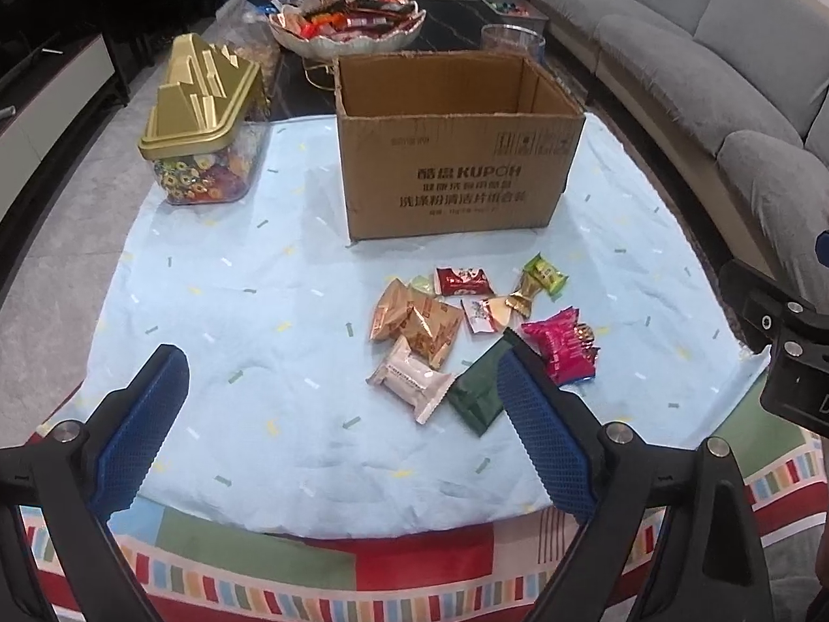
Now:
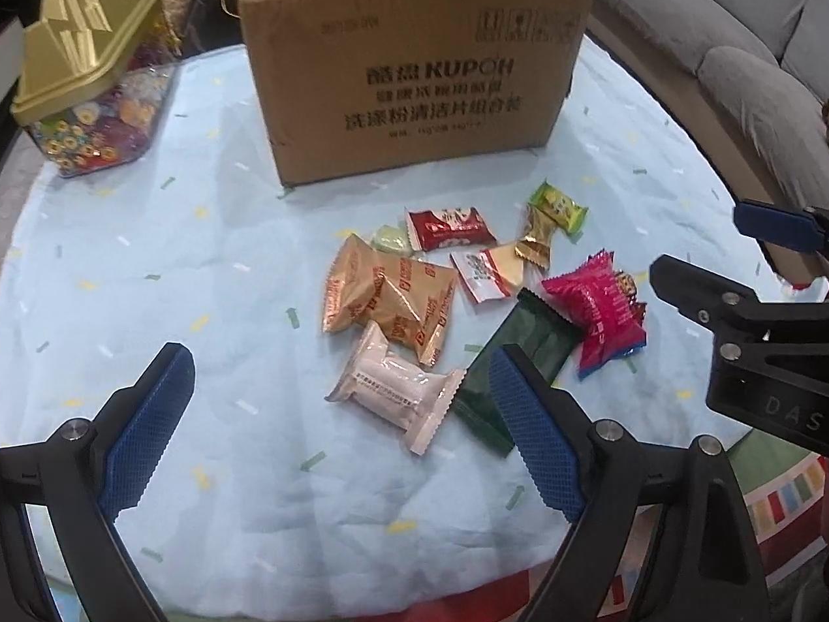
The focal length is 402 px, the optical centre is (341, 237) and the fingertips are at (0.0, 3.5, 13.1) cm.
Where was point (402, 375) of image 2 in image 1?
[418, 370]
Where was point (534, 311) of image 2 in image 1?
[512, 343]
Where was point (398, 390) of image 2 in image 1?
[413, 379]
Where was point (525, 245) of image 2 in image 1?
[514, 299]
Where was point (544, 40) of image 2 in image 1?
[544, 153]
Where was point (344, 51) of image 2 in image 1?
[404, 156]
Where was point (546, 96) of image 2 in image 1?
[545, 192]
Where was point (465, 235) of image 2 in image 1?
[472, 288]
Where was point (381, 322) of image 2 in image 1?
[408, 337]
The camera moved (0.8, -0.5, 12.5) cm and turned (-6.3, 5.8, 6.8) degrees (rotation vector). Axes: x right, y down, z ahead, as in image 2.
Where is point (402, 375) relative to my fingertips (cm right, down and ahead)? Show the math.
Same point in image 1: (418, 370)
Lens distortion: small
Without the rotation = (418, 370) rotated by (6.3, -5.8, -6.8) degrees = (387, 314)
Shift in y = 314 − 375 = -61 px
Pixels from centre = 314 − 237 = 77 px
Depth = (focal length × move down − pixels from centre × move ahead) / shift = (402 × (-0.5) − 77 × 12.5) / (-61) = (-201 − 962.5) / (-61) = -1163.5 / (-61) = 19.1 cm
Right of the camera ≈ 3.1 cm
Down from the camera ≈ 6.8 cm
Offset = (right, down, depth) − fingertips = (3.1, 6.8, 19.1) − (0.0, 3.5, 13.1) = (3.1, 3.3, 6.0) cm
Is that point where the fingertips would close? no
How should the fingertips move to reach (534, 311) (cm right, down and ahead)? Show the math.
Same point in image 1: (512, 343)
Lens distortion: too large to triangulate
Depth ≈ 22.6 cm
Right of the camera ≈ 12.0 cm
Down from the camera ≈ 4.6 cm
Offset = (right, down, depth) − fingertips = (12.0, 4.6, 22.6) − (0.0, 3.5, 13.1) = (12.0, 1.1, 9.5) cm
Is that point where the fingertips would close? no
